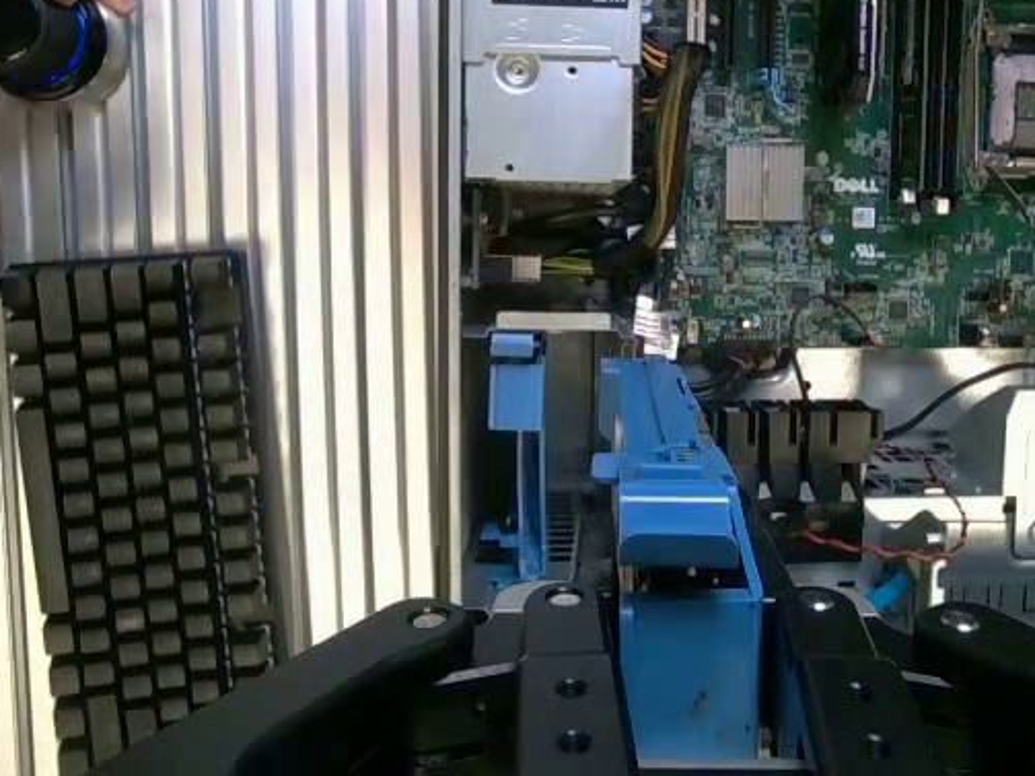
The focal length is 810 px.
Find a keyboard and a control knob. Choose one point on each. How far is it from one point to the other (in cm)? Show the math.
Keyboard: at (136, 490), depth ≈ 44.1 cm
Control knob: at (25, 31), depth ≈ 40.1 cm
Difference across the image ≈ 24.2 cm
Depth difference = 44.1 - 40.1 = 4.0 cm
Distance = √(difference across the image² + depth difference²) = √(24.2² + 4.0²) = 24.5 cm
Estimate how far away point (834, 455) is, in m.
0.40
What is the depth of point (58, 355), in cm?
42.8
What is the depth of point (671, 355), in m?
0.40
